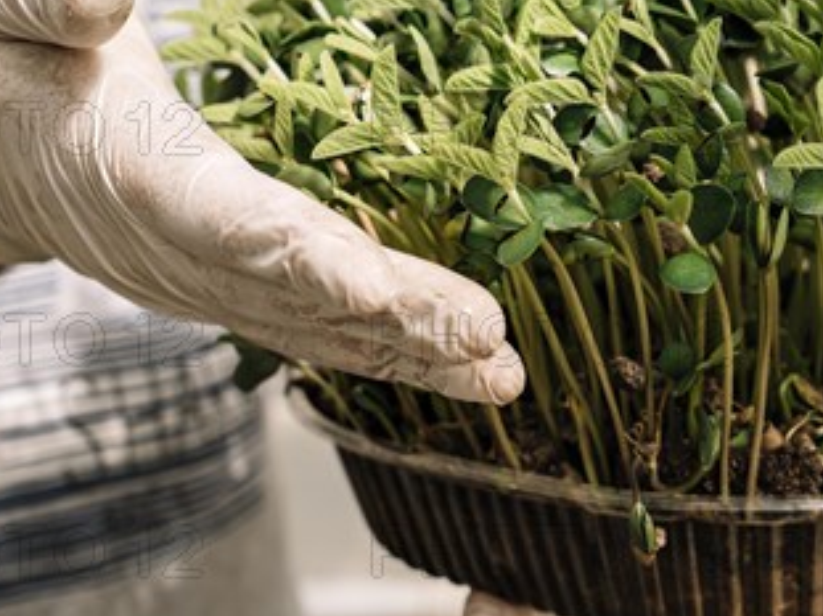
Operator: How wide is the green stem seen at (x=760, y=374), for grasping purposes, in mm? Roughly is fine.
Robot: 3
Operator: How long would a straight line from the green stem seen at (x=760, y=374) to the white latex glove seen at (x=146, y=183) be, in mm? Roughly is fine.
Robot: 155
